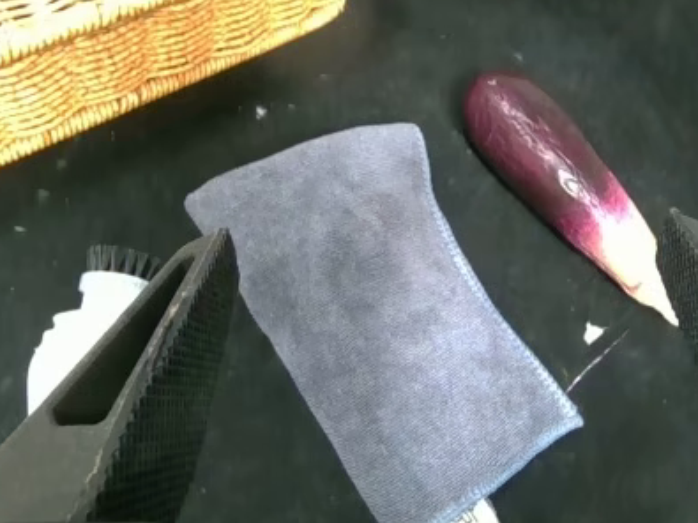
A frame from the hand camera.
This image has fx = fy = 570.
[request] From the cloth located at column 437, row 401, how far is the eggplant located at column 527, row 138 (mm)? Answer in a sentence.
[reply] Taking depth into account, the cloth located at column 437, row 401 and the eggplant located at column 527, row 138 are 138 millimetres apart.
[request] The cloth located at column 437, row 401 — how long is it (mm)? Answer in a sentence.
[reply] The longest visible dimension of the cloth located at column 437, row 401 is 167 millimetres.
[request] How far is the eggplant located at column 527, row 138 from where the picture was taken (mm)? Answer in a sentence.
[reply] The eggplant located at column 527, row 138 is at a depth of 286 millimetres.
